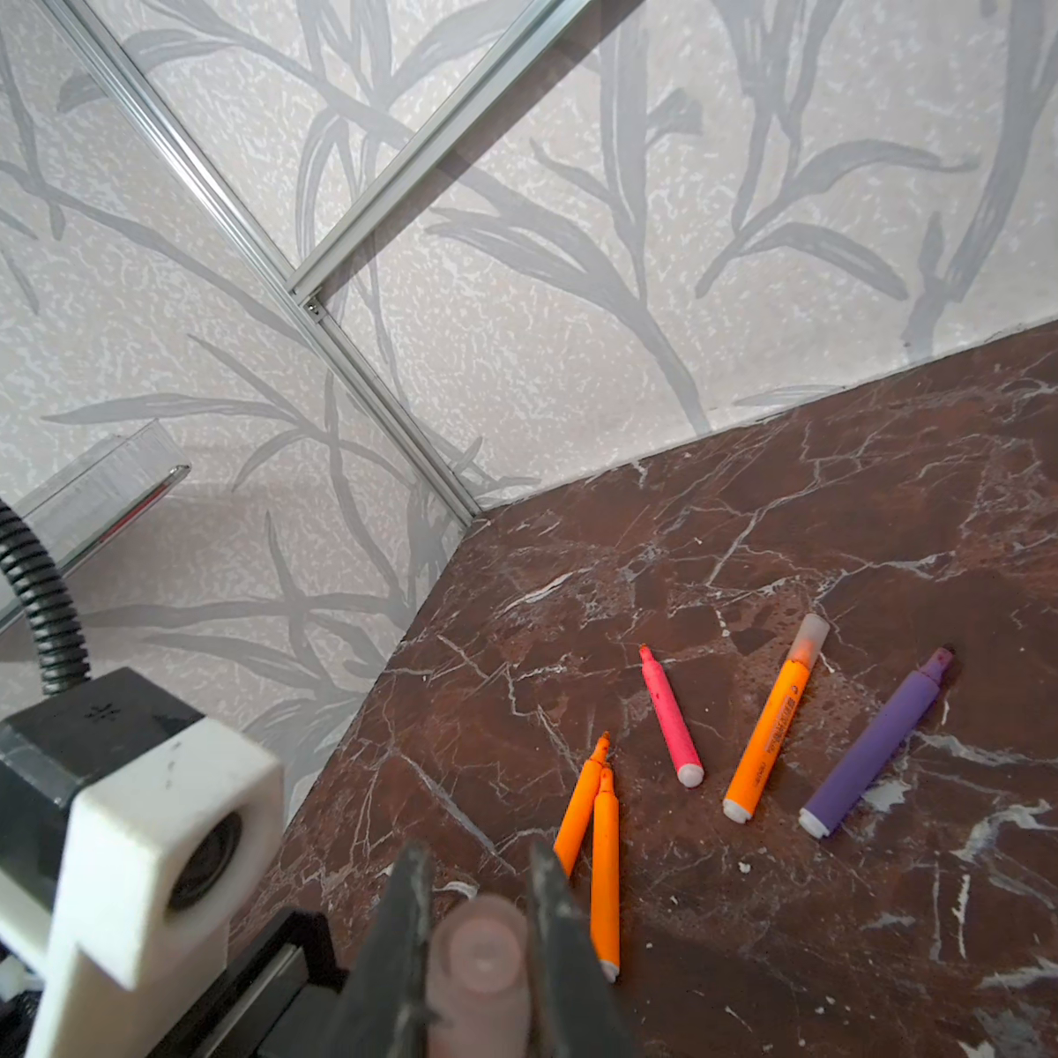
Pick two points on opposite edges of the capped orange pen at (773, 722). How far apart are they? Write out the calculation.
Real size ≈ 13.4 cm
Edges: (733, 821), (818, 615)
Size in the image = sqrt((818 - 733)^2 + (821 - 615)^2) = 223 px
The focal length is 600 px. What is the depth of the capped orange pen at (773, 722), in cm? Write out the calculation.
Distance = focal length * real size / size in the image = 600 * 13.4 / 223 = 36.1 cm
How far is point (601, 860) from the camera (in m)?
0.358
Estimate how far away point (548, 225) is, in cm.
61.5
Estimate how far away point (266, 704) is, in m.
0.714
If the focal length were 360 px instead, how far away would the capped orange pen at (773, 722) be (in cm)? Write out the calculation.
Distance = focal length * real size / size in the image = 360 * 13.4 / 223 = 21.6 cm
